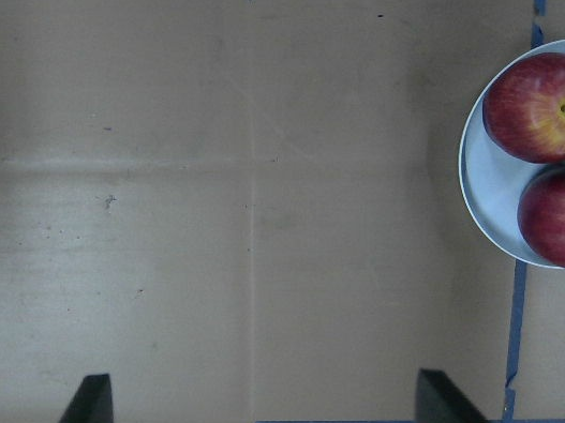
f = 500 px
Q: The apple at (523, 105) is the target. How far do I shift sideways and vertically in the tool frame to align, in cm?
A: right by 19.2 cm, then up by 10.8 cm
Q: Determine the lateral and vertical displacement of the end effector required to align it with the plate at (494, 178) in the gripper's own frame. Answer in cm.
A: right by 20.8 cm, then up by 5.5 cm
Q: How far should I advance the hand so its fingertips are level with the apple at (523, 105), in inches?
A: 7.7 in
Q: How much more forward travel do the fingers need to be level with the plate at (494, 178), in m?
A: 0.256 m
